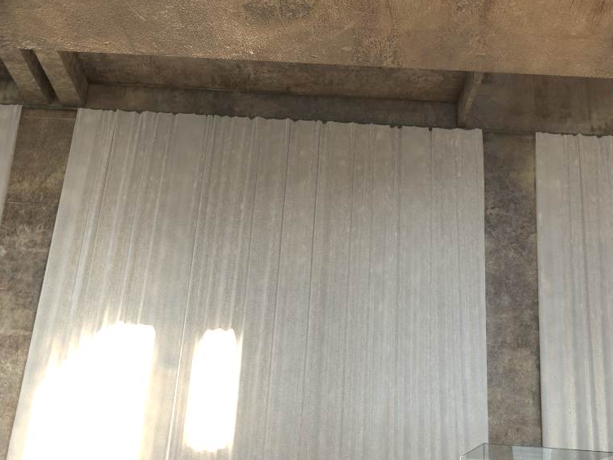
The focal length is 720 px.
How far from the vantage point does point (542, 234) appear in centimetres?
1289

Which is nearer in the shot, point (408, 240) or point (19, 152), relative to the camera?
point (408, 240)

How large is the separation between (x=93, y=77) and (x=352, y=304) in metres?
6.76

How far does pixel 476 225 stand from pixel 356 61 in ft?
28.9

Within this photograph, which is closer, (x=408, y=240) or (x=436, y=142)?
(x=408, y=240)

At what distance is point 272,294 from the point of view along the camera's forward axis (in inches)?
487

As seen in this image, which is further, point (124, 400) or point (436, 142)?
point (436, 142)

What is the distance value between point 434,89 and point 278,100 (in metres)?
2.96

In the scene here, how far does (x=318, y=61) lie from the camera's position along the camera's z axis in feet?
15.4

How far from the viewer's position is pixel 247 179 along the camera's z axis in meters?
13.3

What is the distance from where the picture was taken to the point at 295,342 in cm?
1197

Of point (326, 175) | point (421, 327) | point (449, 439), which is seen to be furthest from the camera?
point (326, 175)

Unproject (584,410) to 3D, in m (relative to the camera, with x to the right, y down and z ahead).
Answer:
(4.52, 2.93, 11.50)

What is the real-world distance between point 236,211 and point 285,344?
8.76ft

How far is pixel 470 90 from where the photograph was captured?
13080 mm

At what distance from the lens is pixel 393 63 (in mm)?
4676

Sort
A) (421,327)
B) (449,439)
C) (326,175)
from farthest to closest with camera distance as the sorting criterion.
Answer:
(326,175), (421,327), (449,439)

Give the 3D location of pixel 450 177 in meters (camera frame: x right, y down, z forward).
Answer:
(2.63, -0.95, 13.38)

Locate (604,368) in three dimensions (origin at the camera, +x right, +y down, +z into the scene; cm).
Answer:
(497, 231, 1191)

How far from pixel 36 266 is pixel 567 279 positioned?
30.7 ft

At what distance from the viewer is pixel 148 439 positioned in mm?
11248

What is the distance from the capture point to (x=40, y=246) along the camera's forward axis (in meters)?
12.9

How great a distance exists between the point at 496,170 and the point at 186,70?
20.0 ft
